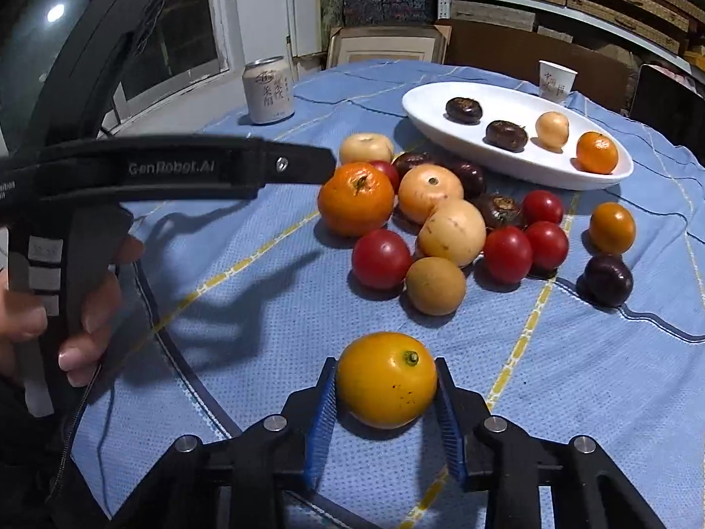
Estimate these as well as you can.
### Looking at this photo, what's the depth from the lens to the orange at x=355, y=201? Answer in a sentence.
The depth is 0.162 metres.

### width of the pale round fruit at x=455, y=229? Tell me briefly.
Probably around 0.031 metres.

